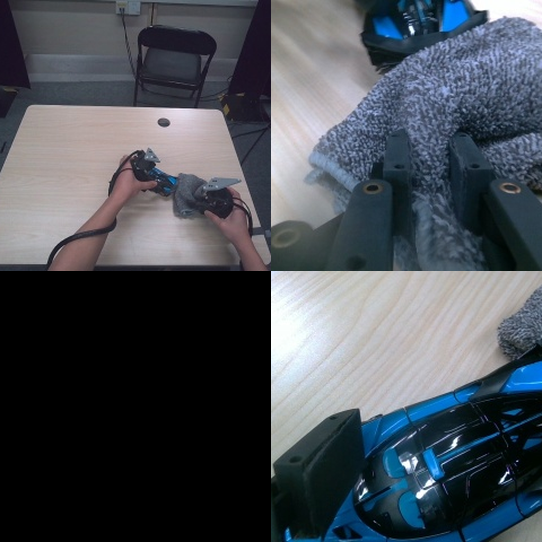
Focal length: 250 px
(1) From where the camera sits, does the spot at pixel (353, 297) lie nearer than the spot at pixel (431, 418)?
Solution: no
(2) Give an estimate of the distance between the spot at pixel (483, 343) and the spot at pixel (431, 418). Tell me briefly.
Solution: Best guess: 8 cm.
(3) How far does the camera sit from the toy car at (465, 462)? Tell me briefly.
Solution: Looks like 9 cm.
